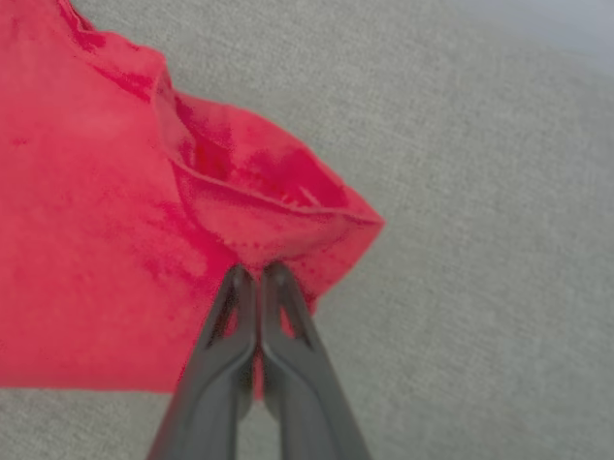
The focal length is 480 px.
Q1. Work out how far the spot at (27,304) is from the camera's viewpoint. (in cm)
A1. 16.5 centimeters

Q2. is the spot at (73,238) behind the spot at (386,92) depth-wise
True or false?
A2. False

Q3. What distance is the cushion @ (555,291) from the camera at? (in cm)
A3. 23.2 centimeters

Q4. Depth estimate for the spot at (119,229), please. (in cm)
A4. 17.7 centimeters

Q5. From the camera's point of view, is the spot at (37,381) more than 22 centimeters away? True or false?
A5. False

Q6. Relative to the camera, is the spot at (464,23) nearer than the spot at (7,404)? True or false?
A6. False

